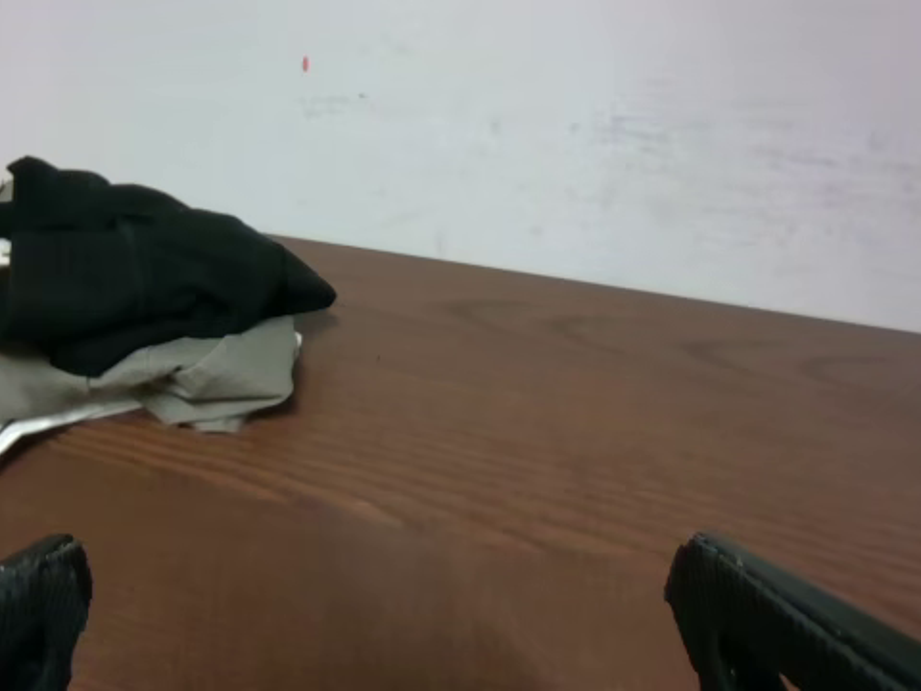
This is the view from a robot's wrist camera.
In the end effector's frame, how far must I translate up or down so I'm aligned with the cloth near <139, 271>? down by 0.042 m
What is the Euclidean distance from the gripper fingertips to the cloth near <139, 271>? 0.290 m
